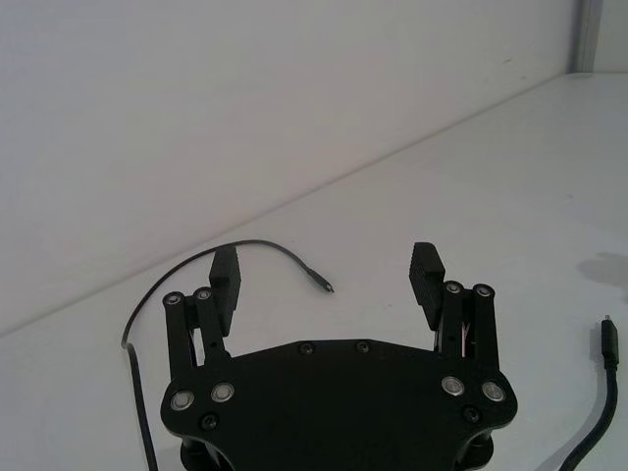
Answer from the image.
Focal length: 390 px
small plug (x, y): [324, 287]
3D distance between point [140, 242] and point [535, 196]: 51 centimetres
